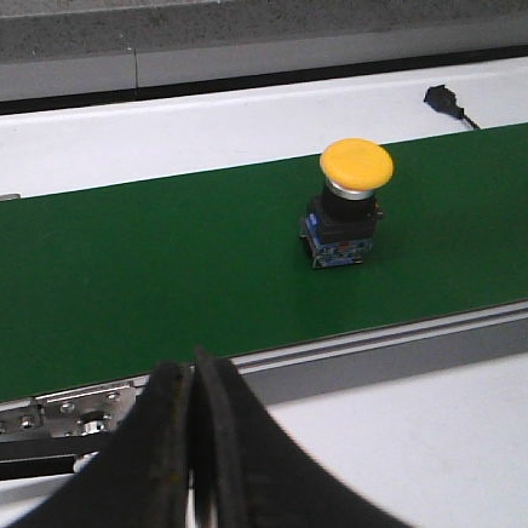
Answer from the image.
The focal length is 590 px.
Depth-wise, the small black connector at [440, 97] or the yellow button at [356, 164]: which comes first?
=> yellow button
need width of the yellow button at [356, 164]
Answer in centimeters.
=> 3.7
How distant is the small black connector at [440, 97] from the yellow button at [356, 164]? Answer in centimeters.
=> 31.1
